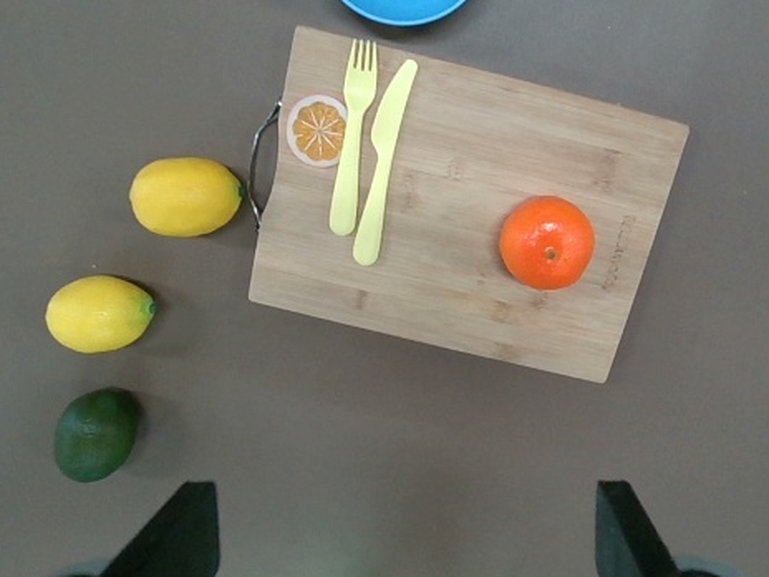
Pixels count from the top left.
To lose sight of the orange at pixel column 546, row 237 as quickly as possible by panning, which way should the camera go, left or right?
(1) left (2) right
(1) left
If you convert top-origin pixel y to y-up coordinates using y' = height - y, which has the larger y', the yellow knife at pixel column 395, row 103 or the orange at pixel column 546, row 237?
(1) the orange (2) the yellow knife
(2) the yellow knife
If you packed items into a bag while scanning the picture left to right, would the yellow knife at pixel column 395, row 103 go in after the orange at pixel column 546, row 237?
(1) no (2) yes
(1) no
